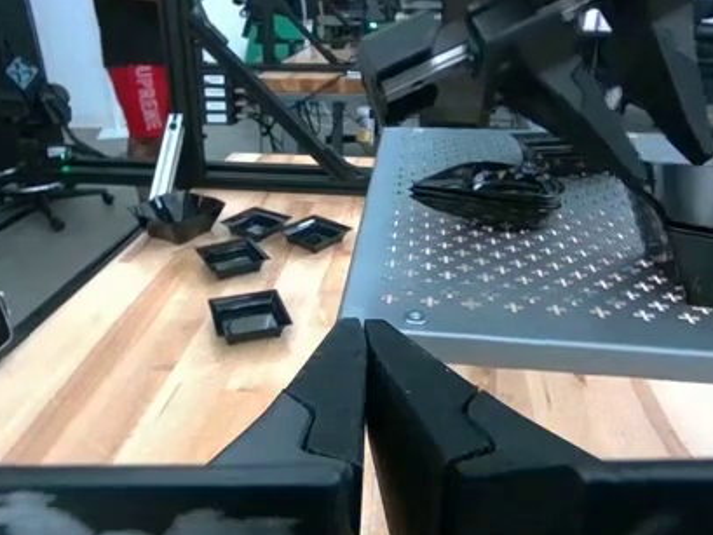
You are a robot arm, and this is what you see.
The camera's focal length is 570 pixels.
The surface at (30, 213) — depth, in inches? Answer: 106.4
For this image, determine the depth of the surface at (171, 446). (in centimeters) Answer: 35.4
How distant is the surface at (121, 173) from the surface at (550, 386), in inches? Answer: 25.7
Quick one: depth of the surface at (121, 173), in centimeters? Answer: 79.8
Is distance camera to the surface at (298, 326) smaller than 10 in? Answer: nope
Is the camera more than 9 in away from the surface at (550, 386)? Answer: yep
